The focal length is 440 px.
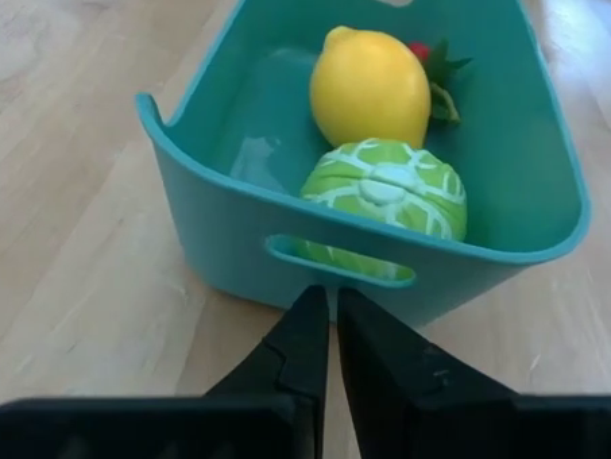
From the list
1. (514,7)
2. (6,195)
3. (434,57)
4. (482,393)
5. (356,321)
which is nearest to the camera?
(482,393)

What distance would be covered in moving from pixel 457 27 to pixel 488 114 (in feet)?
0.176

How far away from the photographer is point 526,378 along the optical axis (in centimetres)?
13.7

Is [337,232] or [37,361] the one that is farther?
[37,361]

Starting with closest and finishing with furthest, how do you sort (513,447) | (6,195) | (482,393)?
(513,447) → (482,393) → (6,195)

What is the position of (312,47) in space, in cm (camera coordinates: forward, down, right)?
(20.8, -8.6, 0.3)

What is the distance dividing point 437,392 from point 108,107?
165 mm

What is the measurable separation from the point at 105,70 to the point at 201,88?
0.090 m

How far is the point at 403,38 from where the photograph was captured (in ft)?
0.666

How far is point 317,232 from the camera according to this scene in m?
0.089

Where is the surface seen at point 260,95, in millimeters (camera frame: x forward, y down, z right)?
(188, -58, -19)

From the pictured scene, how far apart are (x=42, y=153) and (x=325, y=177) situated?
10.2 cm

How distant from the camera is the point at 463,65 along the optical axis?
18.4 cm

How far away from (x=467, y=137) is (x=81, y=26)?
181 millimetres

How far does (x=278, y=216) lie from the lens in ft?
0.285

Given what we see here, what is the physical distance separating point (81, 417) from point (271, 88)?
0.175 m

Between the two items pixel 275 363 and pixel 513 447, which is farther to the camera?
pixel 275 363

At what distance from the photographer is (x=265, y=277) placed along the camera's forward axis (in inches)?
4.39

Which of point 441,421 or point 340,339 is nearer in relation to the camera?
point 441,421

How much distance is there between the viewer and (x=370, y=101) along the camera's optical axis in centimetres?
14.9

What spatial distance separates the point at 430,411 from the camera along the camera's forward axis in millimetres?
53

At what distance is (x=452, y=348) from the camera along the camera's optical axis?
0.138 meters

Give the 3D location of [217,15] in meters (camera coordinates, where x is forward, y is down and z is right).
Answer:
(0.236, -0.116, -0.048)
